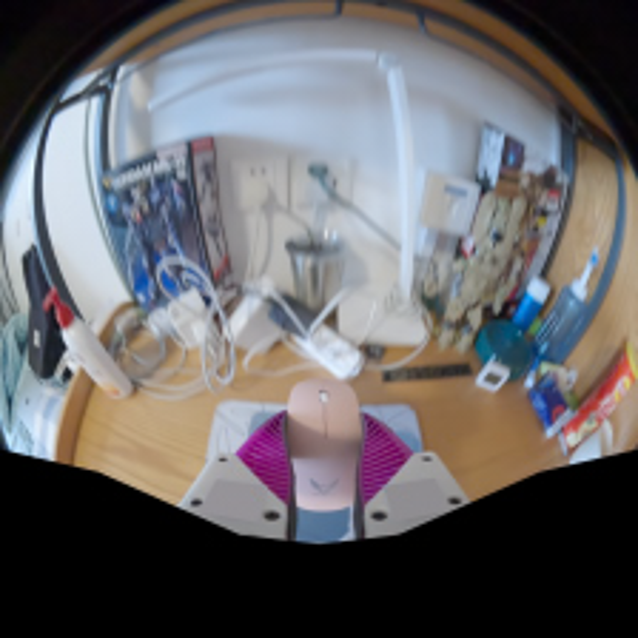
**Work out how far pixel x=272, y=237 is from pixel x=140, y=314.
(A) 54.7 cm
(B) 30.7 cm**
B

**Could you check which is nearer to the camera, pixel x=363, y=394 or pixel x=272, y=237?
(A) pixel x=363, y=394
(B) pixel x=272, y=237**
A

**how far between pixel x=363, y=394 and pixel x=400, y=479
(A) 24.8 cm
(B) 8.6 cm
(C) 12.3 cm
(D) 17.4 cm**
A

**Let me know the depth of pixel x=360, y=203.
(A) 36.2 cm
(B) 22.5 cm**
A

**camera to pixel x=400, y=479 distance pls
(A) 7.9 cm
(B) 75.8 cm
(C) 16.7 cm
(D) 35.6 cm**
A

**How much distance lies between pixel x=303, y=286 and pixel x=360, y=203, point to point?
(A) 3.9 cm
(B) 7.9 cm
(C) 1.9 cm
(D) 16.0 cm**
D

